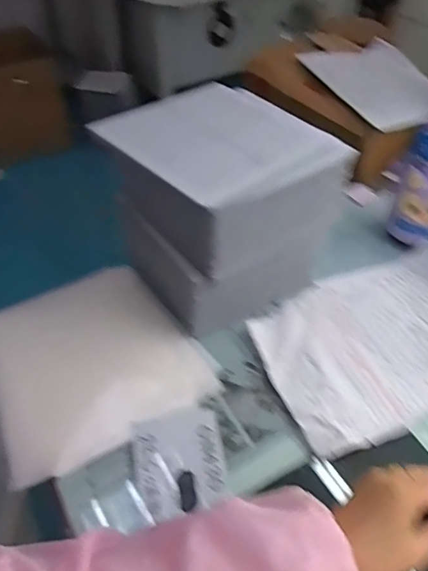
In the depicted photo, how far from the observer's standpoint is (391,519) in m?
0.37

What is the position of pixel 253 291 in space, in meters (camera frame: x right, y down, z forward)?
(0.044, 0.007, 0.550)

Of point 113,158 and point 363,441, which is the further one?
point 113,158

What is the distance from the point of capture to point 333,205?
0.53 m

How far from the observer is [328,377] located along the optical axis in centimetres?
52.8

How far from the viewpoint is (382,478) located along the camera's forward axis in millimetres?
389

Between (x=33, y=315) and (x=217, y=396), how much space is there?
0.23 meters

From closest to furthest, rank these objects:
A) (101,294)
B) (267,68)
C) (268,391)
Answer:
(268,391)
(101,294)
(267,68)

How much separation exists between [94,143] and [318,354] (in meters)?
1.53

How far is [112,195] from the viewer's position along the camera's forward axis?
197.0cm

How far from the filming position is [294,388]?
0.52m

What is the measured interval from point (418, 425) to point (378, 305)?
0.16m

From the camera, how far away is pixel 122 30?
2.52 metres

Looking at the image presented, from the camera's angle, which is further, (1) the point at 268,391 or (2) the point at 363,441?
(1) the point at 268,391

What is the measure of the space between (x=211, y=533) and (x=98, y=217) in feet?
5.46

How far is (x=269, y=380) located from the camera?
0.52 m

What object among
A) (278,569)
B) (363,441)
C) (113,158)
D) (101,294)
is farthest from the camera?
(113,158)

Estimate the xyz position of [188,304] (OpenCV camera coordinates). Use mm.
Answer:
(-27, 20, 522)

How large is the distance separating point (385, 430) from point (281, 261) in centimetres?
20.0

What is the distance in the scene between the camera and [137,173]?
1840 mm

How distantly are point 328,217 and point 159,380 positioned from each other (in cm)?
25.1

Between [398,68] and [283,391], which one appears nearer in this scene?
[283,391]

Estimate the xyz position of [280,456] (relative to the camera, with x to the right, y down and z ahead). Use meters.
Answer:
(0.063, 0.163, 0.474)
